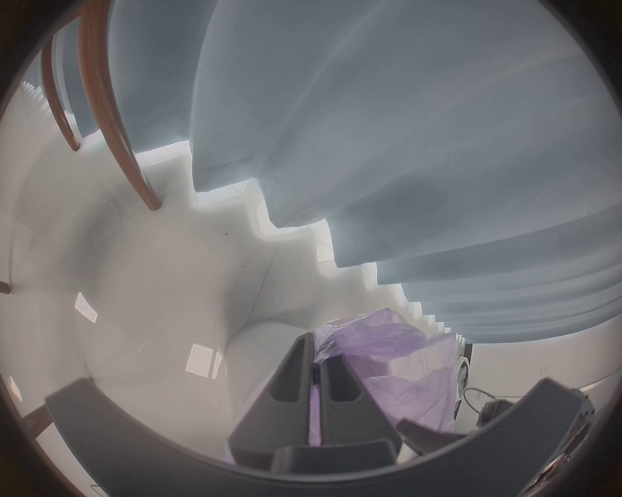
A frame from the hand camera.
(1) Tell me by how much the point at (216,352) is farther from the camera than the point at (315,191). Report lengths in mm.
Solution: Roughly 41 mm
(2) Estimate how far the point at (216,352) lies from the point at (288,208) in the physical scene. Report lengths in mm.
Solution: Roughly 318 mm
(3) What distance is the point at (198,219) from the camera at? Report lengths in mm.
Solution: Roughly 313 mm
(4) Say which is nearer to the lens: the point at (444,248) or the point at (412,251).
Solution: The point at (444,248)
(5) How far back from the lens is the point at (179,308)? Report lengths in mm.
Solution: Roughly 258 mm
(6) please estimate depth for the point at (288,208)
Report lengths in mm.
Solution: Roughly 294 mm
